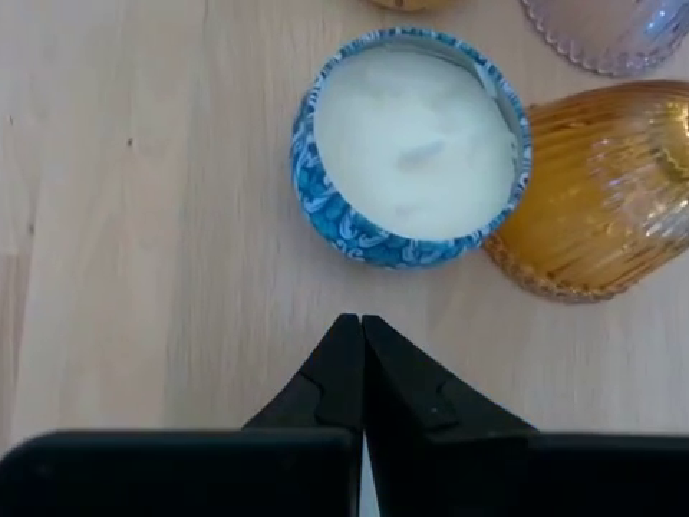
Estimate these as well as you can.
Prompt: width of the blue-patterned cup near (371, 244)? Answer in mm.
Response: I'd put it at 57 millimeters.

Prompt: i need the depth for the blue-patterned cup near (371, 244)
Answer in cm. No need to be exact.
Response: 11 centimeters from the camera.

